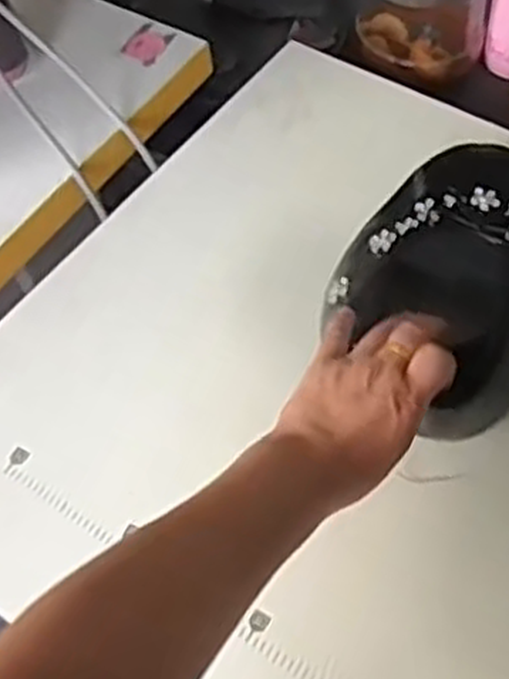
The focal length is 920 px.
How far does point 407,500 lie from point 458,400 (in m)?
0.081

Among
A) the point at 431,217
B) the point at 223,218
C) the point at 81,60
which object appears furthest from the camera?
the point at 81,60

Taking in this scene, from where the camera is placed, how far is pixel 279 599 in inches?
23.04

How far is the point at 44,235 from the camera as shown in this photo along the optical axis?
76.7 cm

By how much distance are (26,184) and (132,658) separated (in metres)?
0.466

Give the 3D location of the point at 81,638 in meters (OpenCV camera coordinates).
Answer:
(-0.067, 0.116, 0.388)

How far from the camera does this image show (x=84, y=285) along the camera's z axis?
28.65 inches

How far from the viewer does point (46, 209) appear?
76.0 centimetres

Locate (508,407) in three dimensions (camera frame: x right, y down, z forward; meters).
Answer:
(0.171, 0.046, 0.615)

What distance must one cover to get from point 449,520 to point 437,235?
19.5 centimetres

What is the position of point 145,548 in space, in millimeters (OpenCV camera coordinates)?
(-47, 91, 429)

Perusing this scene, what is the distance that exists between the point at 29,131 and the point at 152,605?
1.621 ft

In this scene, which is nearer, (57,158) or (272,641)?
(272,641)

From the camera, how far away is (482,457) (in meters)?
0.622

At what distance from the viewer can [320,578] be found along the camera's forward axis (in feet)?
1.938

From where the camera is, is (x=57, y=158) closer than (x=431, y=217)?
No

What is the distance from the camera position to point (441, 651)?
561mm

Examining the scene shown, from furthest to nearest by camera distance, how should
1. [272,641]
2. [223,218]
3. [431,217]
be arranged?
[223,218] → [431,217] → [272,641]

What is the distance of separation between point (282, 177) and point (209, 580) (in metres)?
0.427

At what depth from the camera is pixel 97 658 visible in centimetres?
38.6

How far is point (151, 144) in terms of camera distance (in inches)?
32.39

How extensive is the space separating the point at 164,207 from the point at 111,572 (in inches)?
15.84

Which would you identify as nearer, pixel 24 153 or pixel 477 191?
pixel 477 191
